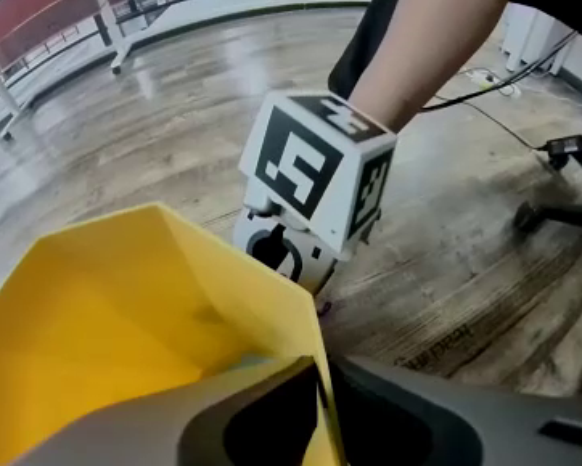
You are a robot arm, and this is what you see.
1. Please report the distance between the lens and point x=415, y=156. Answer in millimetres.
Around 524 millimetres
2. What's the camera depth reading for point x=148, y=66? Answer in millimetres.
Around 1118 millimetres
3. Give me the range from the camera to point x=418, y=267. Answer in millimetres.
Around 377 millimetres
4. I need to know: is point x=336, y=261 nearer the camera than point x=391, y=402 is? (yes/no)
No
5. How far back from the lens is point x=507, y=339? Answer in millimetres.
Around 287 millimetres
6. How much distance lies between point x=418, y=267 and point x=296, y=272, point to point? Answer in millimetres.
Around 272 millimetres
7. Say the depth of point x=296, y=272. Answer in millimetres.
Around 210 millimetres
